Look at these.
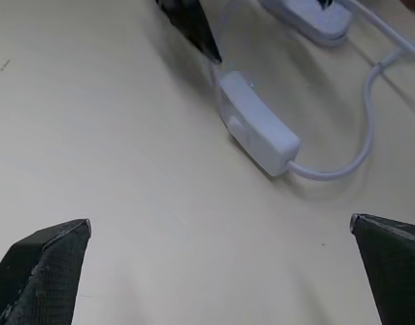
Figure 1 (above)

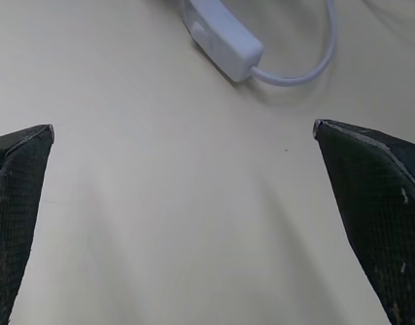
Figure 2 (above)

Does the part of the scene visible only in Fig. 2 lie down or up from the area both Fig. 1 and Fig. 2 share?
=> down
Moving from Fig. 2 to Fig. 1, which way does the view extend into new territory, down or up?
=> up
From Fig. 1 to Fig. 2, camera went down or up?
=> down
